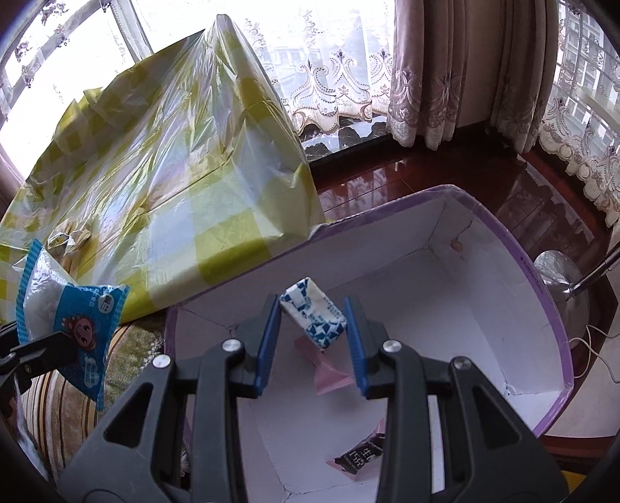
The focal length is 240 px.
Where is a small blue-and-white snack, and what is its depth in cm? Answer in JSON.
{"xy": [310, 308], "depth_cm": 11.3}
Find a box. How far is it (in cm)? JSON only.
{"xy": [431, 266], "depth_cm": 27.4}
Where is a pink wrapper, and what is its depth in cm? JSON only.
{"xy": [328, 378], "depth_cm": 20.0}
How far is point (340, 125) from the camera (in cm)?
106.7
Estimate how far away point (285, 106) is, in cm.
86.2
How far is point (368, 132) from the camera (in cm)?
106.5
